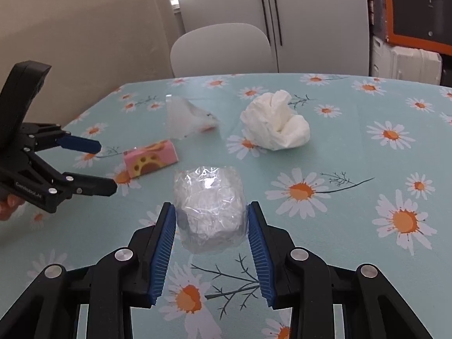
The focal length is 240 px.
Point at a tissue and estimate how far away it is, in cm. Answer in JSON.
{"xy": [274, 126], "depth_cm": 23.9}
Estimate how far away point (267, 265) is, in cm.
7.8
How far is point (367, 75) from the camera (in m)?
1.003
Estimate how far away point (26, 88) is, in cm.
15.2
